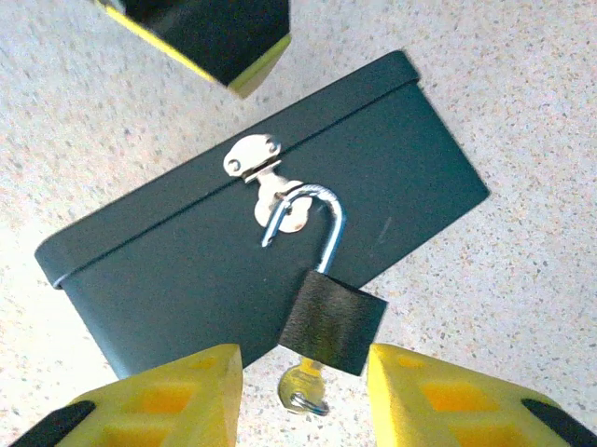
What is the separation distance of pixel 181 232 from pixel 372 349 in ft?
0.26

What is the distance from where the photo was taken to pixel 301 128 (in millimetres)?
143

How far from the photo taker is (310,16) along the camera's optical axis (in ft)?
0.98

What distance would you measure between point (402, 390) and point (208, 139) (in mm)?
241

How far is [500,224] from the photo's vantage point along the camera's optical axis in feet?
0.95

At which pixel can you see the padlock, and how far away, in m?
[330, 320], 0.121 m

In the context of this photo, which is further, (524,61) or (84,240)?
(524,61)

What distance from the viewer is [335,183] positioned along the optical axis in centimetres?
14.3

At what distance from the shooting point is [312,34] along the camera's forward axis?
296 millimetres

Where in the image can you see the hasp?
[253,156]

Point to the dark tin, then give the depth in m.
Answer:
[159,271], 0.129 m

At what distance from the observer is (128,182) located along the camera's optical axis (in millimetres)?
257

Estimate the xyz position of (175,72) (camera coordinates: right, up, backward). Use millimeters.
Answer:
(-94, 118, -275)

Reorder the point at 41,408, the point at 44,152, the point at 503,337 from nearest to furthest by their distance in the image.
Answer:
the point at 41,408 → the point at 44,152 → the point at 503,337

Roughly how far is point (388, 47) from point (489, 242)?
17.9 cm

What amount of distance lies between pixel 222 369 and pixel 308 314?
0.05 metres

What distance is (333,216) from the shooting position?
0.14m

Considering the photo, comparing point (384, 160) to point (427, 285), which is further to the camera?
point (427, 285)

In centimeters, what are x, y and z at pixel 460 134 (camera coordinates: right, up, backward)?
(13.2, 7.6, -29.8)

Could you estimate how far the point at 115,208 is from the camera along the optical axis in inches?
5.06
